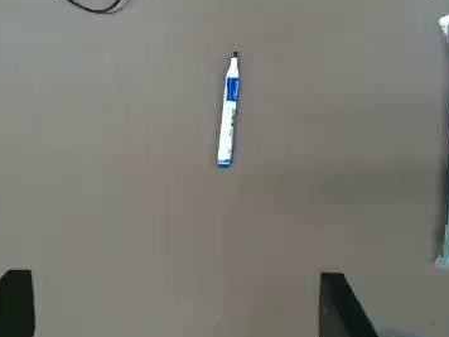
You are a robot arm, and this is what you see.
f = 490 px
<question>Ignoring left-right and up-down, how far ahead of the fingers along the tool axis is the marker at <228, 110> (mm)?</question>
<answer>426 mm.</answer>
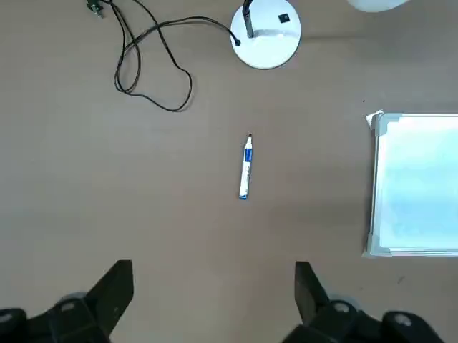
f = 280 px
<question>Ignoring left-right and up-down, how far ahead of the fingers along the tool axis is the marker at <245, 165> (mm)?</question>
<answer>427 mm.</answer>
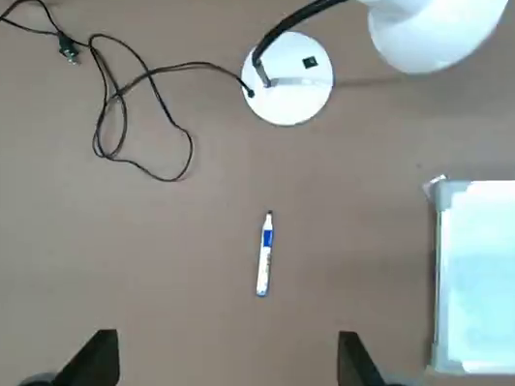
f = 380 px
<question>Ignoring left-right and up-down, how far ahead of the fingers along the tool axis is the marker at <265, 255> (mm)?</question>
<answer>429 mm.</answer>
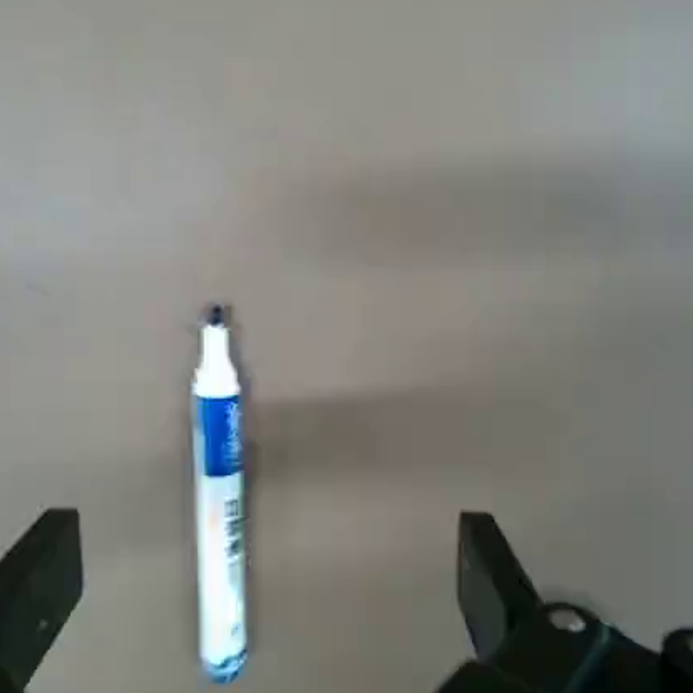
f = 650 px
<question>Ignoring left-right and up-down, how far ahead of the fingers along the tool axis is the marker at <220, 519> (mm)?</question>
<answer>75 mm.</answer>
